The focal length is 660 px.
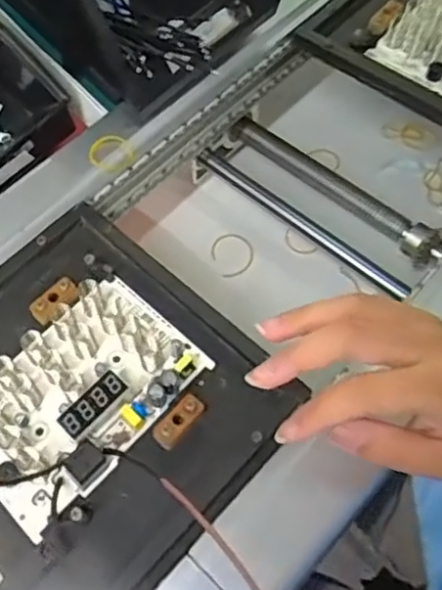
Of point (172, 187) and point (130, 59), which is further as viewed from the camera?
point (172, 187)

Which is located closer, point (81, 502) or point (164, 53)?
point (81, 502)

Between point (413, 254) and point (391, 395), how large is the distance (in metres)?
0.239

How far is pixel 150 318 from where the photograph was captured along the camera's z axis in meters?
0.410

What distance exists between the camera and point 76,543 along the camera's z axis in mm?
348

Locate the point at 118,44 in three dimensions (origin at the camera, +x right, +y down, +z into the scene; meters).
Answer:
(-0.068, -0.167, 0.419)

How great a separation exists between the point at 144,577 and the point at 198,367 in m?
0.114

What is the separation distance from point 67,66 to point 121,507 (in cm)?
33.2

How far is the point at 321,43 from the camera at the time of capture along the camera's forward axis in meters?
0.506

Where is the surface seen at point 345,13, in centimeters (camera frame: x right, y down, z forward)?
(10.3, -23.5, 53.8)

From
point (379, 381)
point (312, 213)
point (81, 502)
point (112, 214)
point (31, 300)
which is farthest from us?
point (312, 213)

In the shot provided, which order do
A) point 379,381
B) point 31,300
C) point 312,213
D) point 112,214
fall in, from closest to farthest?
point 379,381 → point 31,300 → point 112,214 → point 312,213

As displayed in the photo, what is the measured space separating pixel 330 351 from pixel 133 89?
0.828ft

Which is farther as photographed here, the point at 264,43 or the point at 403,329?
the point at 264,43

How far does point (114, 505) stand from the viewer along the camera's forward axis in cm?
35.5

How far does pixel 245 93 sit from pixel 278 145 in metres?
0.060

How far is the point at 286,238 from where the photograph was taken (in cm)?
56.3

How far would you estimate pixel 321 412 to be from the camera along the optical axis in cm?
30.4

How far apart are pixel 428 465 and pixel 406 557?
34.3 centimetres

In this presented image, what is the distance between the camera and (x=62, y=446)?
1.227 ft

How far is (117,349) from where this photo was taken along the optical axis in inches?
15.67

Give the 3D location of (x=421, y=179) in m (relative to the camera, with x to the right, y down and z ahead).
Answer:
(0.176, -0.104, 0.595)

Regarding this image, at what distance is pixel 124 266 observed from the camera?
0.424 metres
